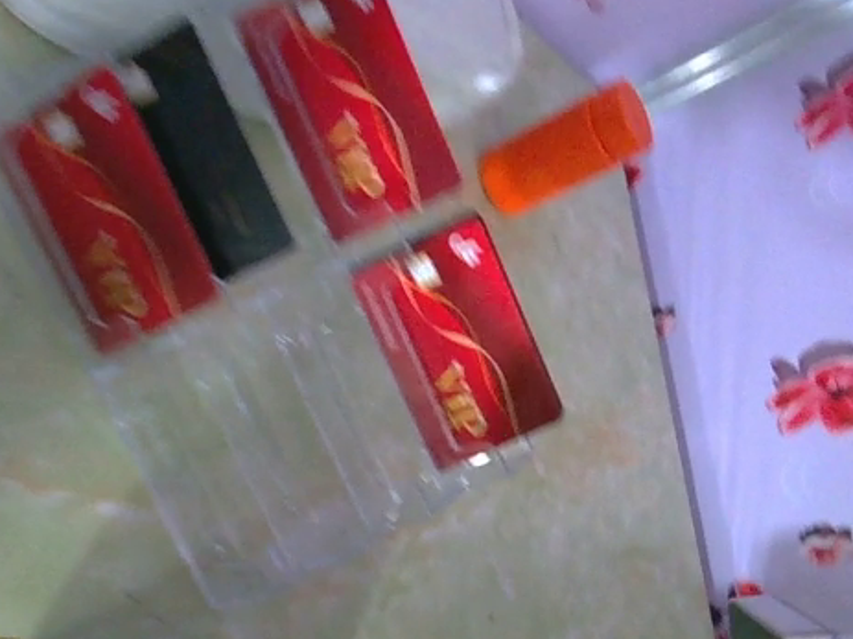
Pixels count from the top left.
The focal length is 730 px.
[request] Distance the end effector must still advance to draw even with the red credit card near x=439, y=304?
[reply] 0.193 m
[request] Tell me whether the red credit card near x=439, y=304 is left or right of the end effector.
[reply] Right
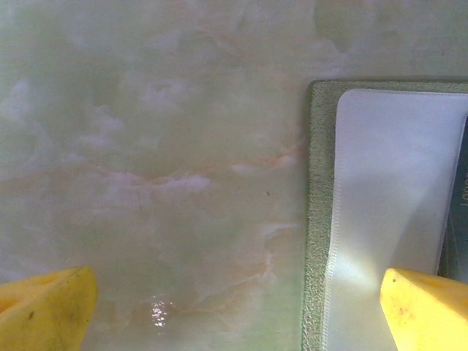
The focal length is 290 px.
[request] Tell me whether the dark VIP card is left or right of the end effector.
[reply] Right
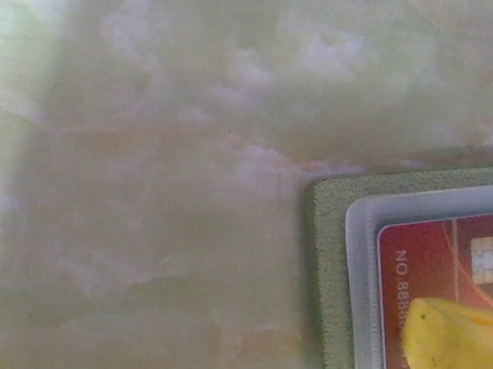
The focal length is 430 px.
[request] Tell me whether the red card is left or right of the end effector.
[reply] Right
